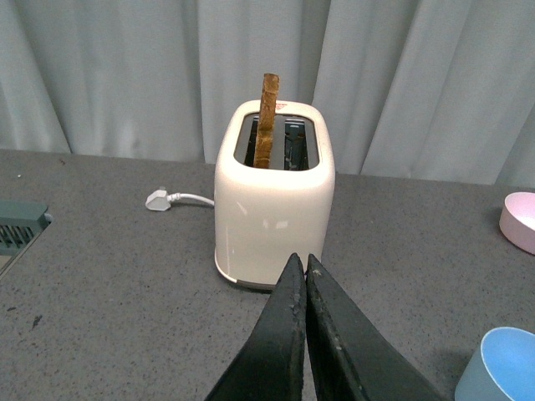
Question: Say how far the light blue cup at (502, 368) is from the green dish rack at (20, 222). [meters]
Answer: Approx. 0.628 m.

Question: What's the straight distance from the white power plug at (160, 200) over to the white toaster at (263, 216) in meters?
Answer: Approx. 0.238 m.

